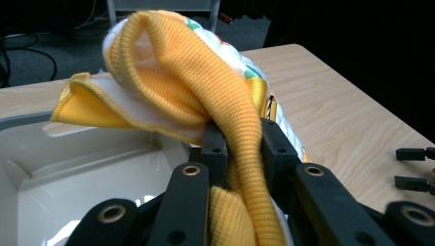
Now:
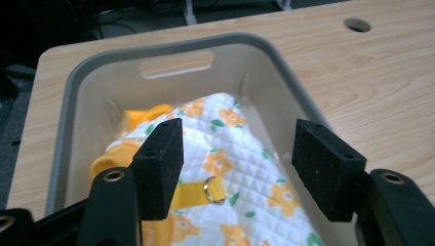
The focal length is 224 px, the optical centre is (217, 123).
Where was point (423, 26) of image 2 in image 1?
[296, 73]
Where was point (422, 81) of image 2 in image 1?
[293, 118]
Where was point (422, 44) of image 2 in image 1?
[294, 88]
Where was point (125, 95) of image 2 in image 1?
[29, 154]
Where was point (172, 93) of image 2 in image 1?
[82, 146]
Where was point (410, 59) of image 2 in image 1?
[287, 100]
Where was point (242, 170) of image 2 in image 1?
hidden
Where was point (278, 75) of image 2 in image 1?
hidden
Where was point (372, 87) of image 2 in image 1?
hidden
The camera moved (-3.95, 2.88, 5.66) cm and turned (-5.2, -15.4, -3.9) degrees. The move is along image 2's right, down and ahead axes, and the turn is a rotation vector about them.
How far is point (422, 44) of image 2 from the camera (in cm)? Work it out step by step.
In image 1: (294, 88)
Lens distortion: small
Without the rotation = (294, 88) rotated by (5.2, 15.4, 3.9) degrees = (376, 68)
Shift in x = 376 − 422 = -46 px
Pixels from centre = 376 − 217 = 159 px
Depth = (focal length × move right − pixels from centre × move ahead) / shift = (224 × (-3.95) − 159 × 5.66) / (-46) = (-884.8 − 899.94) / (-46) = -1784.74 / (-46) = 38.8 cm
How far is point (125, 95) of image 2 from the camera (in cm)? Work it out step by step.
In image 1: (29, 154)
Lens distortion: small
Without the rotation = (29, 154) rotated by (5.2, 15.4, 3.9) degrees = (114, 121)
Shift in y = 121 − 95 = 26 px
Pixels from centre = 121 − 123 = -2 px
Depth = (focal length × move down − pixels from centre × move ahead) / shift = (224 × 2.88 − (-2) × 5.66) / 26 = (645.12 − (-11.32)) / 26 = 656.44 / 26 = 25.2 cm
